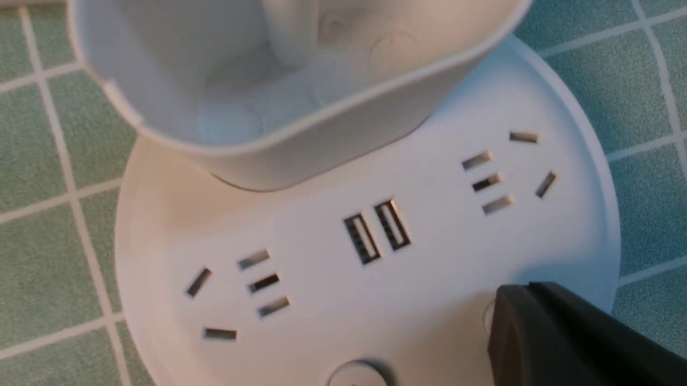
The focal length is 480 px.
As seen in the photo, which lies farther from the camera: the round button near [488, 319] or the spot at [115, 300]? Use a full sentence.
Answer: Between the round button near [488, 319] and the spot at [115, 300], the object deeper in the scene is the spot at [115, 300].
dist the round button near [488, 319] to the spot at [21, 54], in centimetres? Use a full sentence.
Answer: The spot at [21, 54] lies at a distance from the round button near [488, 319] of about 14.3 cm.
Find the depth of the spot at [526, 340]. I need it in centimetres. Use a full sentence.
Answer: Seen from the camera, the spot at [526, 340] lies at a depth of 8.7 cm.
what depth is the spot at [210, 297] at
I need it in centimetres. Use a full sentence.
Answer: The spot at [210, 297] has a depth from the camera of 10.5 cm.
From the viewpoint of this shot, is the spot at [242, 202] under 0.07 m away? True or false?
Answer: false
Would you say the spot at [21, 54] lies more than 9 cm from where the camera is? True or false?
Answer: true
